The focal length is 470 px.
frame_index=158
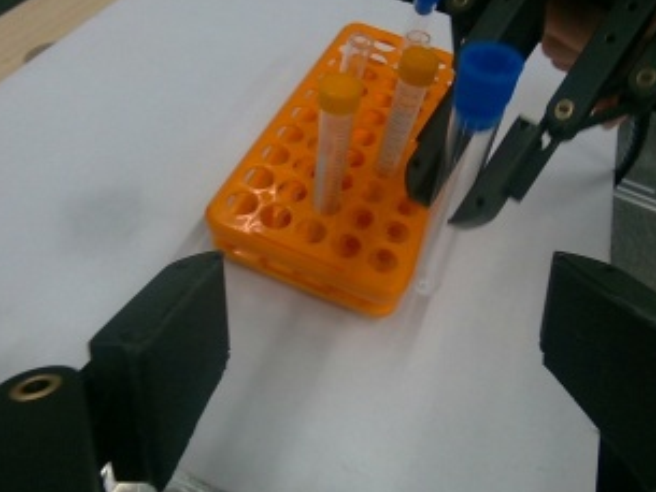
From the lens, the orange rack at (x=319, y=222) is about 27.7 cm away.
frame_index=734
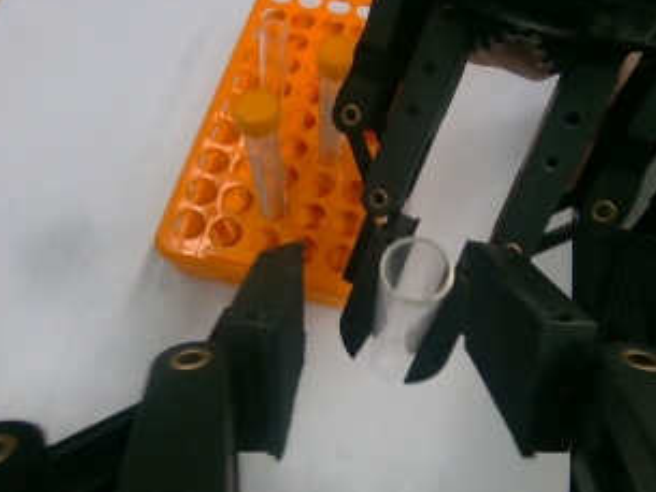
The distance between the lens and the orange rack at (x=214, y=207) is 27.7 cm.
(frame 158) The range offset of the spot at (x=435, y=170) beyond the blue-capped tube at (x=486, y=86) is 3.8 cm.
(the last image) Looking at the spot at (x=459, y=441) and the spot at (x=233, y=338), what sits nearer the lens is the spot at (x=233, y=338).
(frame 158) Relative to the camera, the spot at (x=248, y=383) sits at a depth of 26.9 cm.
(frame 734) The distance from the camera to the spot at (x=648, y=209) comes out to 55.4 cm.
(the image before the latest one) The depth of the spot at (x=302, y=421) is 25.9 cm.
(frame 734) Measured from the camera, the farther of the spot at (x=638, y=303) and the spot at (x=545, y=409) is the spot at (x=638, y=303).
